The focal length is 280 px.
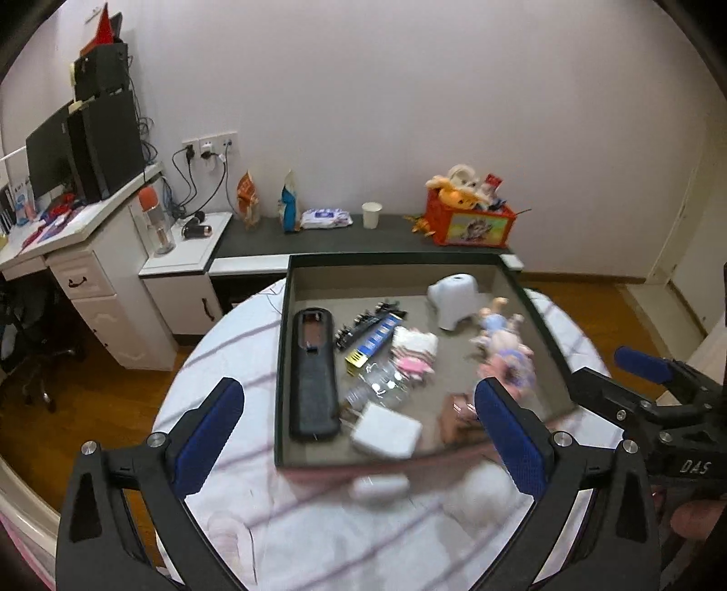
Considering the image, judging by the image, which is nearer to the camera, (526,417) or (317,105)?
(526,417)

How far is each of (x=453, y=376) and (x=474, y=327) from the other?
3.15 inches

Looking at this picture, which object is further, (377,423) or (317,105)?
(317,105)

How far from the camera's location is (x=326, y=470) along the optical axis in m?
0.171

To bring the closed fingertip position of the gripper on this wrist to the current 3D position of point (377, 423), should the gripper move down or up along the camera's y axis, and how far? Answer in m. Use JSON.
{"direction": "down", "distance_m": 0.068}

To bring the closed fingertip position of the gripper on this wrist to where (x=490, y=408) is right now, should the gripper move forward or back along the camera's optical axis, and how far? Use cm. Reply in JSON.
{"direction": "back", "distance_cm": 3.8}

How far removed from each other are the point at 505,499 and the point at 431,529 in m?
0.073

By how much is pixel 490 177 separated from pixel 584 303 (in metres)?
1.193

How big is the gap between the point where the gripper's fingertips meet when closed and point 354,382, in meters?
0.144

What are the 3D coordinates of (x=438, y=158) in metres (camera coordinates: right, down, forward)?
(0.335, -0.574, 1.012)

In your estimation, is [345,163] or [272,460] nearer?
[272,460]

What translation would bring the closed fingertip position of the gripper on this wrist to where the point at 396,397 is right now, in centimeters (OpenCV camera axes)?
(3.6, 5.4, 11.1)

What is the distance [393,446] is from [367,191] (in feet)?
3.482

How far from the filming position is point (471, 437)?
0.198 meters

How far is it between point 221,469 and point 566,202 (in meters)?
1.731

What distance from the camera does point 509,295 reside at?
12.94 inches

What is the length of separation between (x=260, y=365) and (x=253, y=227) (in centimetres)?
90.7

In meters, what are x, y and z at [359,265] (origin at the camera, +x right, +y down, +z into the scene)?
(0.003, -0.041, 0.336)

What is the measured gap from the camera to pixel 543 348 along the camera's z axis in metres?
0.261

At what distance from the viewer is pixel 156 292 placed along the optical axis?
857 millimetres

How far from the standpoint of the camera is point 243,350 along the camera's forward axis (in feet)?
0.938

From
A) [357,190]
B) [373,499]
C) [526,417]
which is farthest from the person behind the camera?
[357,190]

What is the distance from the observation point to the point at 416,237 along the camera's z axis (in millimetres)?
1050

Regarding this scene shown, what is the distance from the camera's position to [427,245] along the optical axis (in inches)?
40.12

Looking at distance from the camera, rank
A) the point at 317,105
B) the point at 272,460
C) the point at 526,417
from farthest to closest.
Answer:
the point at 317,105, the point at 272,460, the point at 526,417

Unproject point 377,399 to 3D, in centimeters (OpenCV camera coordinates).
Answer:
(1.8, 8.8, 23.6)

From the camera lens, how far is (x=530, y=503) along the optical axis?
17.0cm
